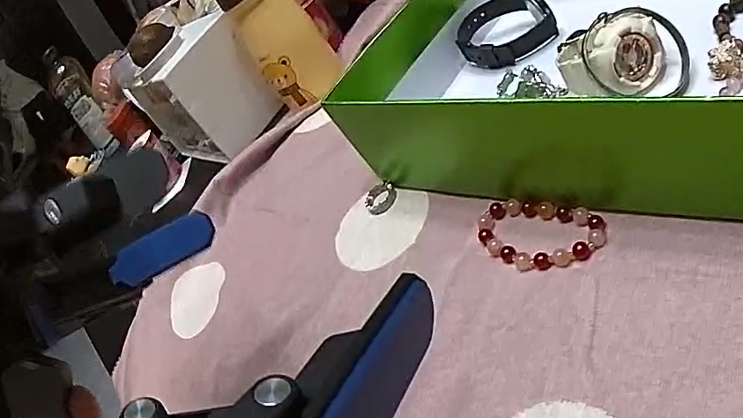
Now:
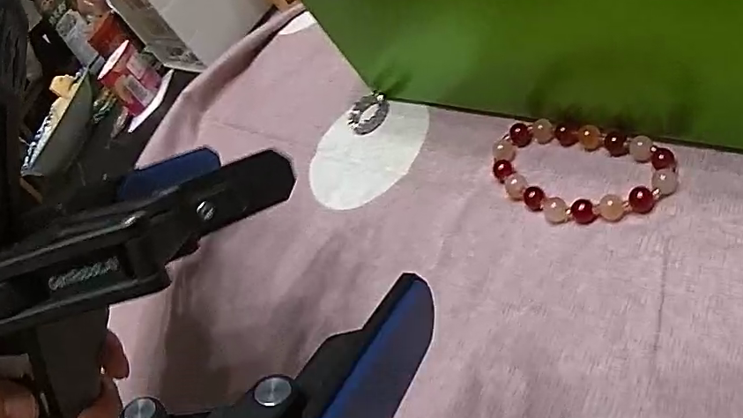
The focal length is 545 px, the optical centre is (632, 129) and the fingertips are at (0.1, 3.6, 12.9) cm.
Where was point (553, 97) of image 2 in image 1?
[520, 183]
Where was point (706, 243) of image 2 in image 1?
[624, 278]
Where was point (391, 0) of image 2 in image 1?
[395, 116]
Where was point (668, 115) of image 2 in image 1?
[599, 193]
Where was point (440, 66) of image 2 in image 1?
[433, 162]
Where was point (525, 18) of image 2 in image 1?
[496, 131]
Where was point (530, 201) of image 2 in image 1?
[505, 256]
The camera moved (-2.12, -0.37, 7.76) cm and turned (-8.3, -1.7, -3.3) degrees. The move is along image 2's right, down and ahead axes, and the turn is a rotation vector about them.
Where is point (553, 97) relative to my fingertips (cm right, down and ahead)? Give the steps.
Match in image 1: (520, 183)
Lens distortion: too large to triangulate
Depth ~ 18.9 cm
Right of the camera = (x - centre x) * depth / focal length = (553 - 632) * 18.9 / 545 = -2.7 cm
Down from the camera = (y - centre y) * depth / focal length = (97 - 129) * 18.9 / 545 = -1.1 cm
Offset = (right, down, depth) - fingertips = (-2.7, -1.1, 18.9) - (0.1, 3.6, 12.9) = (-2.8, -4.7, 6.0) cm
Between the fingers? no
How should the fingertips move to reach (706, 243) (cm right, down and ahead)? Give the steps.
Match in image 1: (624, 278)
Lens distortion: small
Without the rotation = (624, 278) rotated by (8.3, 1.7, 3.3) degrees = (634, 196)
Parallax in x = 634 - 706 = -72 px
Pixels from centre = 634 - 632 = 2 px
Depth = (focal length * move right - pixels from centre * move ahead) / parallax = (545 * (-2.12) - 2 * 7.76) / (-72) = (-1155.4 - 15.52) / (-72) = -1170.92 / (-72) = 16.3 cm
Right of the camera = (x - centre x) * depth / focal length = (706 - 632) * 16.3 / 545 = 2.2 cm
Down from the camera = (y - centre y) * depth / focal length = (243 - 129) * 16.3 / 545 = 3.4 cm
Offset = (right, down, depth) - fingertips = (2.2, 3.4, 16.3) - (0.1, 3.6, 12.9) = (2.1, -0.2, 3.4) cm
Between the fingers? no
